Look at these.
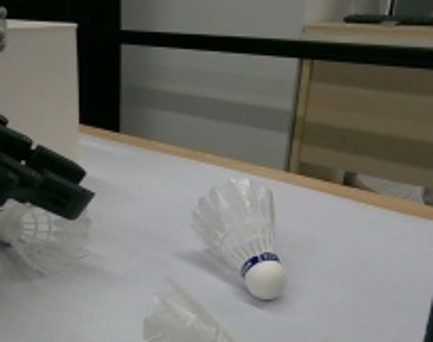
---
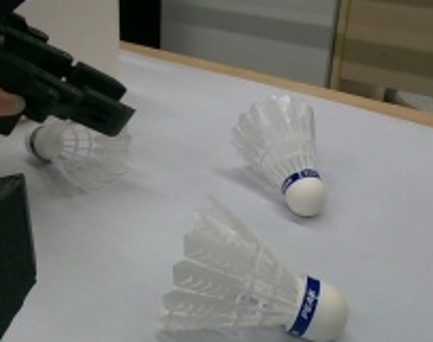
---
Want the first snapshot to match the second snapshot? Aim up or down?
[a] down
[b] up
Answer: [a]
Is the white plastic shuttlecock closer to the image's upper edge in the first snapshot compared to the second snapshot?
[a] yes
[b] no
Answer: [b]
